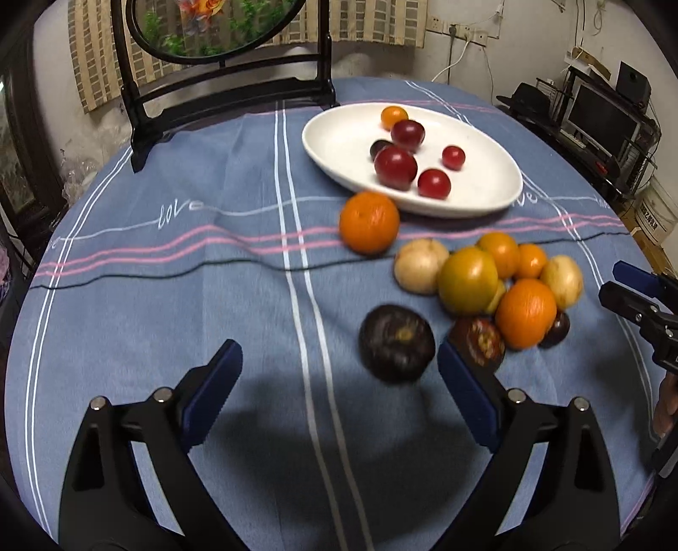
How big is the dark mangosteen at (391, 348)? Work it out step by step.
Actual size ≈ 4.2 cm
Endpoints: (374, 375), (415, 312)
Size in pixels = √((415 − 374)² + (375 − 312)²) = 75 px
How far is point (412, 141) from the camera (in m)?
0.266
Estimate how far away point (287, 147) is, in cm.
29.7
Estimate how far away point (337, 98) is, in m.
0.413
